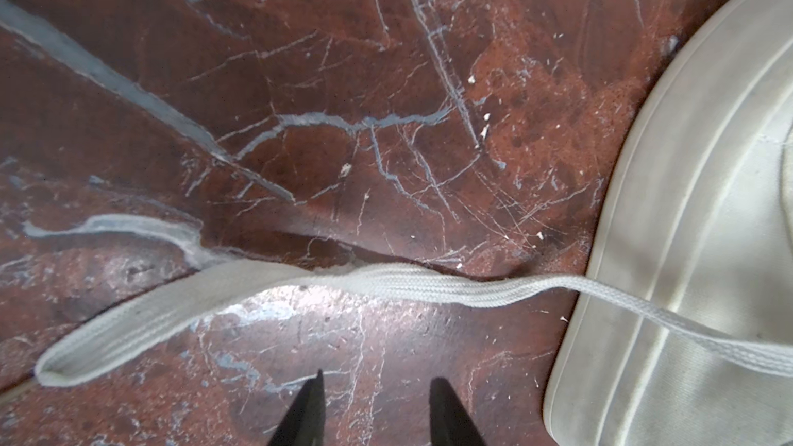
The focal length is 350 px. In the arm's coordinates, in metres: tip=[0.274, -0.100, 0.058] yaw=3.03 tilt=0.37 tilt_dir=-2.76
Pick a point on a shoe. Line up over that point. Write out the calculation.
Shoe: at (719, 267)
Where the gripper would land: (331, 297)
Gap right in the picture ≈ 0.151 m
Gap up in the picture ≈ 0.011 m
Picture right, in the arm's axes = (cos(yaw), sin(yaw)) = (cos(3.03), sin(3.03)) = (-0.994, 0.111)
Picture up, in the arm's axes = (-sin(yaw), cos(yaw)) = (-0.111, -0.994)
Move = gap right × picture right + gap up × picture up = 0.151 × (-0.994, 0.111) + 0.011 × (-0.111, -0.994) = (-0.151, 0.006) m
Goal = tip + move = (0.274, -0.100) + (-0.151, 0.006) = (0.123, -0.094) m
Distance to move = √((-0.151)² + 0.006²) = 0.151 m
Lined up to begin with (within 0.02 m)? 0.151 ≥ 0.02, so no
